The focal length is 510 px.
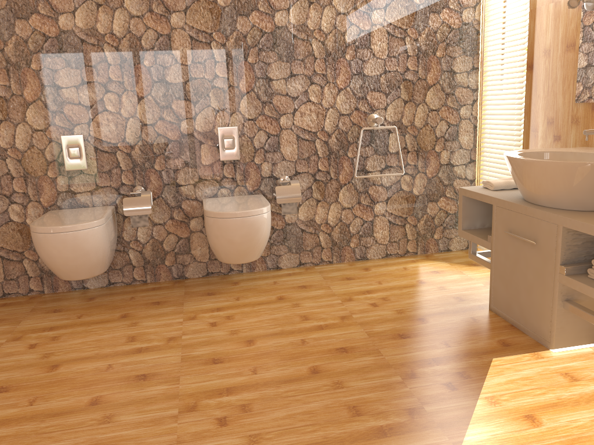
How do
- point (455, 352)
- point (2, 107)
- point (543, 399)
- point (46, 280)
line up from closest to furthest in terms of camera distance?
point (543, 399)
point (455, 352)
point (2, 107)
point (46, 280)

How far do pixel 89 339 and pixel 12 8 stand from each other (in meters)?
1.81

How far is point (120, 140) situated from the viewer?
298 cm

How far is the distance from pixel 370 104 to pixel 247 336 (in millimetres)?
1672

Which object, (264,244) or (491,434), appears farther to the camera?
(264,244)

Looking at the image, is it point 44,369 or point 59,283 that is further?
point 59,283

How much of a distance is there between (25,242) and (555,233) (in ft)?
9.11

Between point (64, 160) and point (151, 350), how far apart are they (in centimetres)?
131

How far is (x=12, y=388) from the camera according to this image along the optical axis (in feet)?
6.64

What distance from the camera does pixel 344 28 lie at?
10.2 feet

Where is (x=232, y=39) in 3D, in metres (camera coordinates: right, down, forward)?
(-0.37, -1.07, 2.98)

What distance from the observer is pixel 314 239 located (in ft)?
10.9

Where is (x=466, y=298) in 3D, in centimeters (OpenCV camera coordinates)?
(90, 40, 272)

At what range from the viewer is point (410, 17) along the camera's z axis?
10.4 ft

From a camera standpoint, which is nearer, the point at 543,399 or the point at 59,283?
the point at 543,399

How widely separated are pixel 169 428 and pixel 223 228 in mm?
1196

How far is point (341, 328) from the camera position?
2.42 m

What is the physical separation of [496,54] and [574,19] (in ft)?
2.18

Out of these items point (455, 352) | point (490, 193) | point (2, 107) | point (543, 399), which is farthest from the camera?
point (2, 107)

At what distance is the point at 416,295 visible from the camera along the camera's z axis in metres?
2.80

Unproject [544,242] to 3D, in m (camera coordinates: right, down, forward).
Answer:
(1.01, 0.08, 2.10)

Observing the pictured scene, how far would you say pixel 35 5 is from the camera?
109 inches

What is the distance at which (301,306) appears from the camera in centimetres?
271
